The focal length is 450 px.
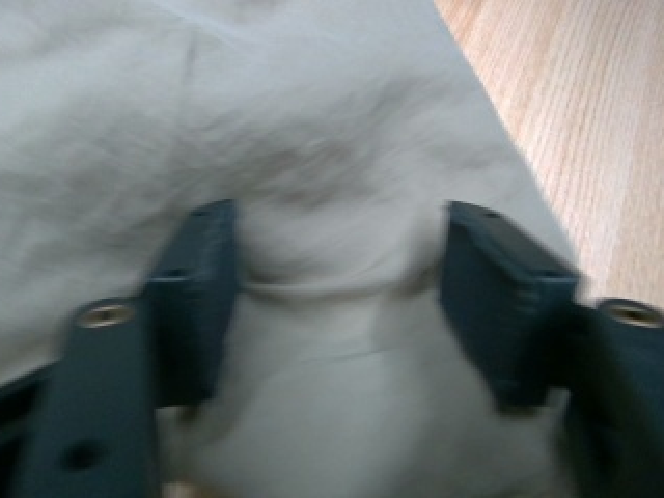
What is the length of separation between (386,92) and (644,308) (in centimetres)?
8.4

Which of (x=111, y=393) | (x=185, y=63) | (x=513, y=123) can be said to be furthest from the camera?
(x=513, y=123)

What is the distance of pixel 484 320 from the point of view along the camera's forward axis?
86mm

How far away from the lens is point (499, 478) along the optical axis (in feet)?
0.287

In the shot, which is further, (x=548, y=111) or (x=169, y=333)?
(x=548, y=111)

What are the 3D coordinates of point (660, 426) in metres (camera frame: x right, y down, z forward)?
(0.038, 0.021, 0.054)

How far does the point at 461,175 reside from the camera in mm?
124

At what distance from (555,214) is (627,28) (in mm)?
98

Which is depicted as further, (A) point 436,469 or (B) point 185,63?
(B) point 185,63

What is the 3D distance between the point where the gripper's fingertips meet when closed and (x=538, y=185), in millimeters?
60

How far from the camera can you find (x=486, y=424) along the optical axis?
0.091m

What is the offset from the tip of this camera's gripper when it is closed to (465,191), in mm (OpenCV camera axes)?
(31, -17, 9)

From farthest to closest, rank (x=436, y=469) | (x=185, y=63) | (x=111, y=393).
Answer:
1. (x=185, y=63)
2. (x=436, y=469)
3. (x=111, y=393)

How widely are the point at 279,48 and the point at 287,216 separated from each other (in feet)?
0.176

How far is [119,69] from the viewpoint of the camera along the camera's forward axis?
116 mm

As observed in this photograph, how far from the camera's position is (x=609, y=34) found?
169 millimetres

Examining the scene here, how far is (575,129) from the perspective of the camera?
14.7cm

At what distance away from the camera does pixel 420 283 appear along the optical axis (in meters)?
0.107

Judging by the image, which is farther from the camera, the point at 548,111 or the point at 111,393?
the point at 548,111

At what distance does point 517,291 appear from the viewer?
0.076 m

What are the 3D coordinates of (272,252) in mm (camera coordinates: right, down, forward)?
(-14, 1, 104)

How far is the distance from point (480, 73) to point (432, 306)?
0.086 meters

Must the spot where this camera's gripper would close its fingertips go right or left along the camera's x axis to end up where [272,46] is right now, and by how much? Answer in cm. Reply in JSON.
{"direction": "left", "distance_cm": 2.1}

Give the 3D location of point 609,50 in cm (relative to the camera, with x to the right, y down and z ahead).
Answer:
(9.9, -7.1, 16.6)

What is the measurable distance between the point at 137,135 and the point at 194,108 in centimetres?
1.5

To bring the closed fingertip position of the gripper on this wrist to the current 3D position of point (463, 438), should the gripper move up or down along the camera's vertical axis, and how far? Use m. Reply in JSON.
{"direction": "down", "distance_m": 0.036}

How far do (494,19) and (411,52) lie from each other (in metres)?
0.046
